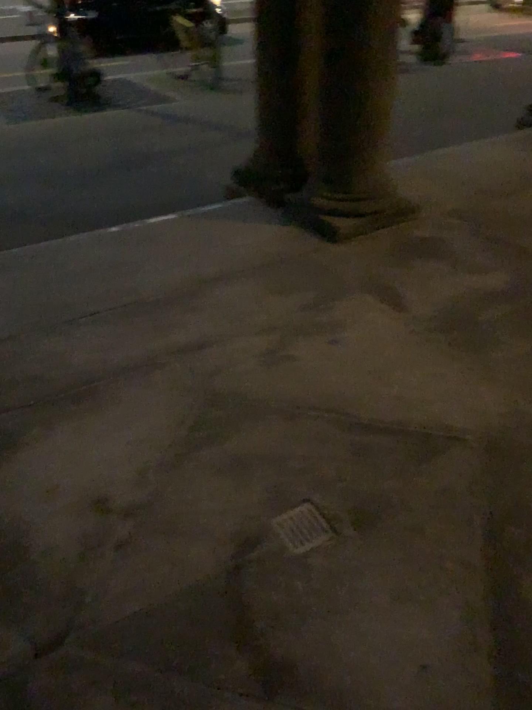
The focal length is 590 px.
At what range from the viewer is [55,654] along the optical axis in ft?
4.65

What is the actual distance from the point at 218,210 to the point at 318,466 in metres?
2.30

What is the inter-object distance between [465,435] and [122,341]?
144 centimetres

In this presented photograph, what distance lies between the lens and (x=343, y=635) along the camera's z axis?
144 cm

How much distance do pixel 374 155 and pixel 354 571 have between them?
7.74 feet

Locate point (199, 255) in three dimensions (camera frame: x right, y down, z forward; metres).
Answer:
(-0.36, -0.50, 3.20)

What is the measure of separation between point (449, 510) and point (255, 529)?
578 millimetres

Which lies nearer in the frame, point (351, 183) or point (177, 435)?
point (177, 435)

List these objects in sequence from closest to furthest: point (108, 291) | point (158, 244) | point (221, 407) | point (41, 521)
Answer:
point (41, 521), point (221, 407), point (108, 291), point (158, 244)

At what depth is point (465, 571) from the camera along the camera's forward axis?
5.17ft

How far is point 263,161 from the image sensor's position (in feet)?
12.7

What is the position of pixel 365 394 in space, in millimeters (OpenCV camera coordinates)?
(376, 173, 2188)

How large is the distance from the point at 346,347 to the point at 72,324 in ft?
4.03

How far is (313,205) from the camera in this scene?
3352 mm

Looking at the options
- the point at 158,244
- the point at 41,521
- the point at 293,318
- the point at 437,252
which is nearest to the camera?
the point at 41,521

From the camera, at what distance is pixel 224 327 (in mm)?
2592

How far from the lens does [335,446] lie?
1.98 m

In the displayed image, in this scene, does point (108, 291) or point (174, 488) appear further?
point (108, 291)

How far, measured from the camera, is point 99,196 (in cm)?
445

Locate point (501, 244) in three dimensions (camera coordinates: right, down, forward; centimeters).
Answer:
(129, -56, 320)

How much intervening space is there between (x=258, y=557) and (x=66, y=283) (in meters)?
1.91

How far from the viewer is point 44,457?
1.96 metres

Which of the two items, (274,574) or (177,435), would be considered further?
(177,435)
